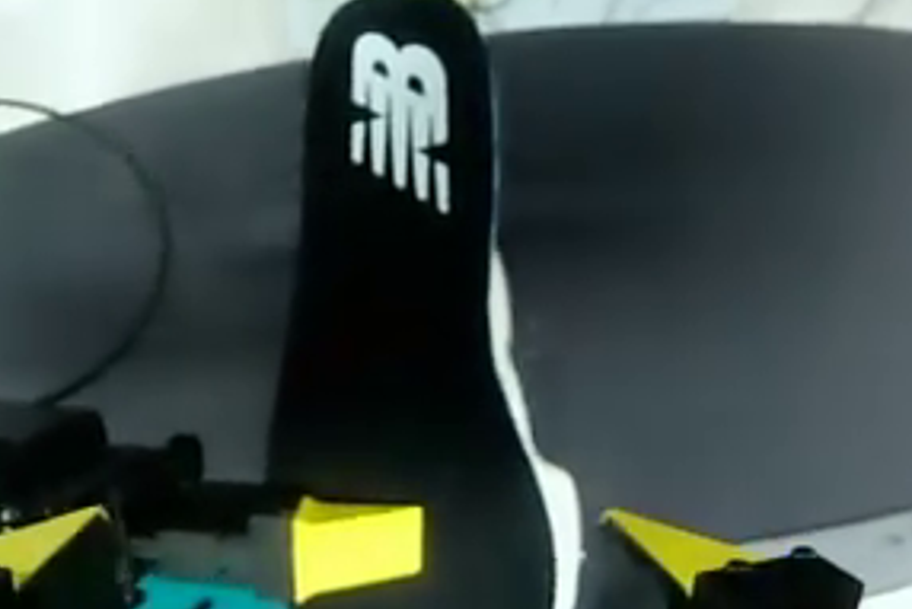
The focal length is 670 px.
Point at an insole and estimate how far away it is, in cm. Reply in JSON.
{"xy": [390, 412], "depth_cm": 19.5}
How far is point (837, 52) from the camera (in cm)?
37.2
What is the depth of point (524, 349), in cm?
43.7
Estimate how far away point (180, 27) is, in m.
1.306
